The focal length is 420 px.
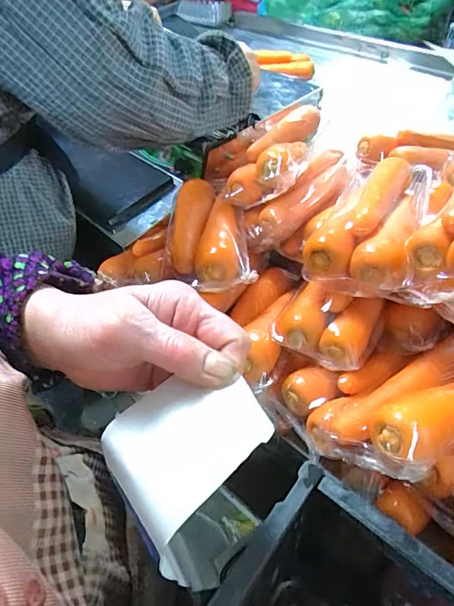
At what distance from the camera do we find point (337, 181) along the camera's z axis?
0.558 meters

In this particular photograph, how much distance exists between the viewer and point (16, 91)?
41.0 cm

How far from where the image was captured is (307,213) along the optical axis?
509 mm

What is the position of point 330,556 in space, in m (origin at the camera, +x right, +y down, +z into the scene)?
(0.104, 0.253, 0.418)

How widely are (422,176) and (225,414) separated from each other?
0.436 metres

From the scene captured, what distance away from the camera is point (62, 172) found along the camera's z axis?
58.2 centimetres

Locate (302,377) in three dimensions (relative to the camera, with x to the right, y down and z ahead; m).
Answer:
(0.072, 0.072, 0.402)

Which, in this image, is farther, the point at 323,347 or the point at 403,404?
the point at 323,347

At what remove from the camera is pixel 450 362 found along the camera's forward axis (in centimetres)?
39.1

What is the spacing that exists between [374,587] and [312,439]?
166 millimetres

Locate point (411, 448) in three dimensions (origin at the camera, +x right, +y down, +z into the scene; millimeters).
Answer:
(127, 99, 287)

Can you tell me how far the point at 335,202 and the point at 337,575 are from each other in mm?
419

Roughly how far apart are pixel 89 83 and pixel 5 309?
0.258 metres

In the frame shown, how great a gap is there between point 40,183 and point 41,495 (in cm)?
44.3

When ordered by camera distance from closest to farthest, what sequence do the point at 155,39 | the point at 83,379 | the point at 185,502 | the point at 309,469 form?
the point at 185,502 → the point at 83,379 → the point at 309,469 → the point at 155,39

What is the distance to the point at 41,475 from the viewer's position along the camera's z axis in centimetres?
23.7

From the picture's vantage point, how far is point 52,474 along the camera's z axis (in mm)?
245

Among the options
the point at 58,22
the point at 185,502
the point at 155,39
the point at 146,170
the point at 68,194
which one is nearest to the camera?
the point at 185,502

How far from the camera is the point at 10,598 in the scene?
6.66 inches

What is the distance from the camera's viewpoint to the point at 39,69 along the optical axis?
1.278 feet

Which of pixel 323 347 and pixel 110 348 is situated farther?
pixel 323 347

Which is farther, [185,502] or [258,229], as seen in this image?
[258,229]

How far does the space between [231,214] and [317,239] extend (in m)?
0.142
